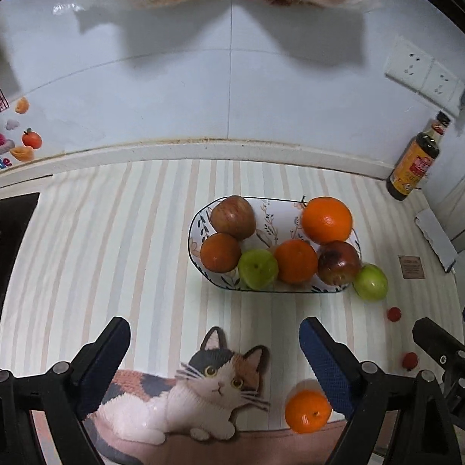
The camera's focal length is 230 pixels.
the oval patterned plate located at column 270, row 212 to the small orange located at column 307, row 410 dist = 11.9 inches
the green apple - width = 2.0 inches
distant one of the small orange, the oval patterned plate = The oval patterned plate
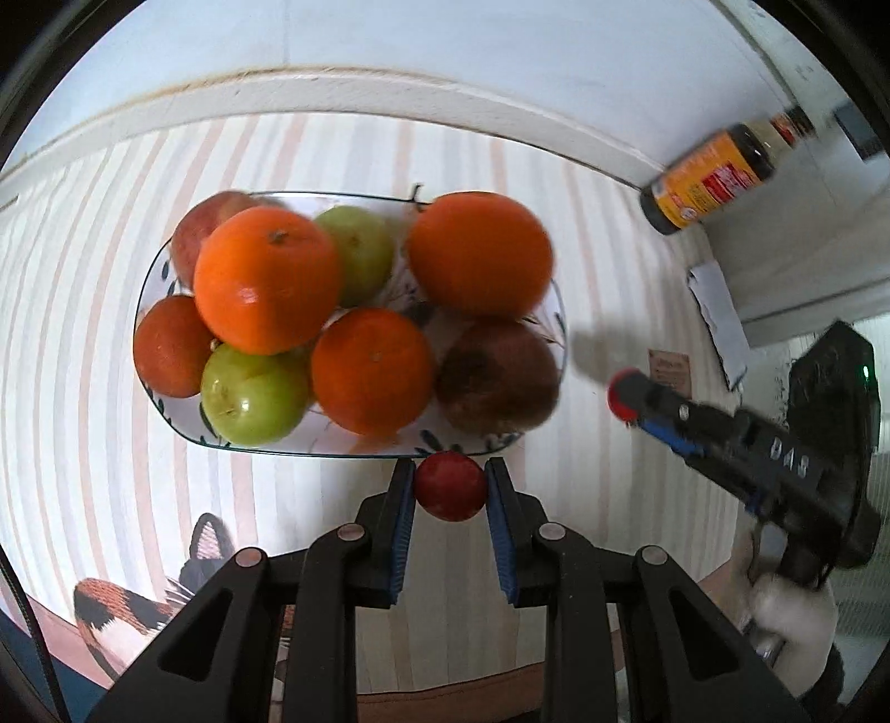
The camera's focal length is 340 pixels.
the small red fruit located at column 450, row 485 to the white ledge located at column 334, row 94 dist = 12.0 inches
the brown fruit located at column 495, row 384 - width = 2.5 inches
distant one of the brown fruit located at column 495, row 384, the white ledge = The white ledge
